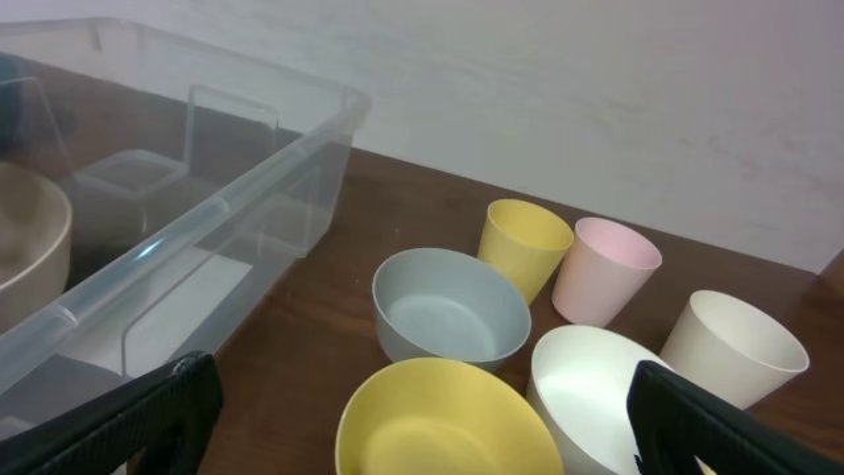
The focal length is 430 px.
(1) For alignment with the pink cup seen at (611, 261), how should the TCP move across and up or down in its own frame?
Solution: right by 153 mm, down by 90 mm
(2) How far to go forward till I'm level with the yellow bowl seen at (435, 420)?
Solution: 126 mm
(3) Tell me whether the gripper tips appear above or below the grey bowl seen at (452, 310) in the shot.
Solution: below
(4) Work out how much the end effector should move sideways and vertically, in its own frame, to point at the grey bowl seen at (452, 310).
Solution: right by 28 mm, down by 140 mm
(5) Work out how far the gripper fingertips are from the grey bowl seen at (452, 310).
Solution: 276 mm
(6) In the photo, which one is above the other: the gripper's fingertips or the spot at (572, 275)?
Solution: the spot at (572, 275)
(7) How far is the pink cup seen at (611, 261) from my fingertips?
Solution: 291 mm
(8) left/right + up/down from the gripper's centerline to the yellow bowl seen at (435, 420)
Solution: right by 10 mm, down by 147 mm
